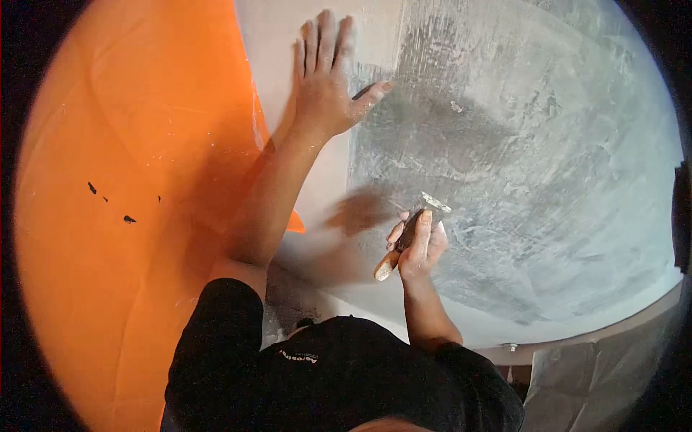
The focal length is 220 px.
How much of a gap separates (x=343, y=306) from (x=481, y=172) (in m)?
1.54

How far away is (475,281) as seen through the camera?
0.52 meters

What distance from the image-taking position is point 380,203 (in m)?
0.45

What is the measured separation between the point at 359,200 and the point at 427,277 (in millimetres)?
233

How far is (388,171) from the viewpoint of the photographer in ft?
1.20

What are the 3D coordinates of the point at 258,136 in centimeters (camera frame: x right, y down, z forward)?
(-20.0, -17.0, 41.4)

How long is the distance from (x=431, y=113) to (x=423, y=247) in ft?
0.58

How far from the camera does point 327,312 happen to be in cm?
158.0

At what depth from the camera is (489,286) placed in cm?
49.6

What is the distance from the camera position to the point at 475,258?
1.443 ft

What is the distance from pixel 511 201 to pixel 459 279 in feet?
1.13

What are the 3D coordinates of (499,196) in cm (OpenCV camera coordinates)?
(22.7, -3.1, 28.9)

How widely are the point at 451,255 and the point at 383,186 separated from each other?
235 millimetres

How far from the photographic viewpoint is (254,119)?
0.38 meters

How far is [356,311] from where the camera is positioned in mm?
1577

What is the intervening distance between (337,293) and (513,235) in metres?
1.31

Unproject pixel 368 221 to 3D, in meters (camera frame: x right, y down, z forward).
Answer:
(0.037, 0.011, 0.527)

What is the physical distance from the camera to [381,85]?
9.23 inches
